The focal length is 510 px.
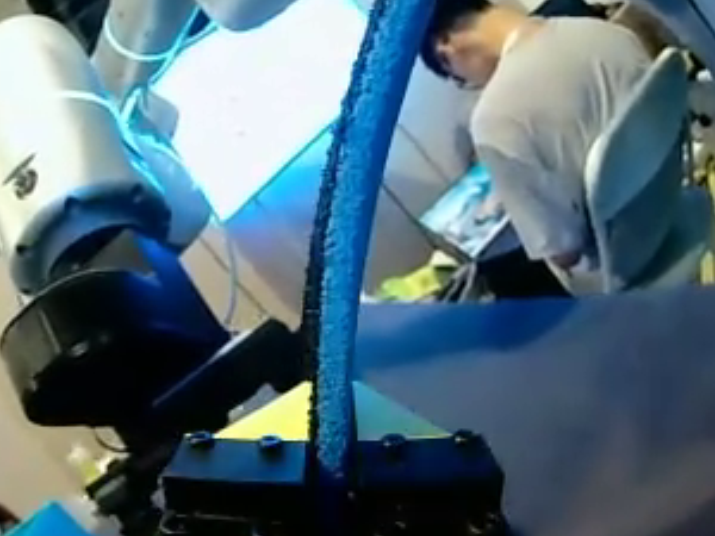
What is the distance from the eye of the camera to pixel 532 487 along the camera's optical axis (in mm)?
287

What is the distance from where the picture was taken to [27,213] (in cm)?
19.4

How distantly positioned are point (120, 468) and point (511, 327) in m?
0.398

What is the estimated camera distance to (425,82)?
196.0 centimetres

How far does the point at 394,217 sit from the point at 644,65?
1.385 meters

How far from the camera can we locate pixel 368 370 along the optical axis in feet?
2.300

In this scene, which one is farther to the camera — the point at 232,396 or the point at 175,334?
the point at 232,396

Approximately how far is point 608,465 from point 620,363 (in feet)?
0.299

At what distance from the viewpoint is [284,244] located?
2.191 metres

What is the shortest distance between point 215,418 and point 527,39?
873 mm

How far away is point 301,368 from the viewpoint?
0.199 metres

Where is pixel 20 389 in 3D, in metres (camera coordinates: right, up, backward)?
(-0.109, -0.044, -0.136)

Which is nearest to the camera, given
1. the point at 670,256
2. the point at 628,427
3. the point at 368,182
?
the point at 368,182

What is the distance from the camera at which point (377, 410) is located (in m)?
0.102

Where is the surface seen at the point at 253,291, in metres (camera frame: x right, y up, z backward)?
(-0.474, -0.115, -2.291)

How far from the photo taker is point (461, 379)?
0.483 meters

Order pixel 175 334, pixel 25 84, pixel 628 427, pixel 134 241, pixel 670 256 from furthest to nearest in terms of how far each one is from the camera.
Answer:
pixel 670 256, pixel 628 427, pixel 25 84, pixel 134 241, pixel 175 334

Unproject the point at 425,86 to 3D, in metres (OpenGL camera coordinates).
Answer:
(0.285, 0.736, -1.963)

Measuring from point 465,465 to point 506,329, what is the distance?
0.444 m

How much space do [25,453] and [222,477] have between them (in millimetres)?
2874

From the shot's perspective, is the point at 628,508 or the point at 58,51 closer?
the point at 628,508

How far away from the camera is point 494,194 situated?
4.960 ft
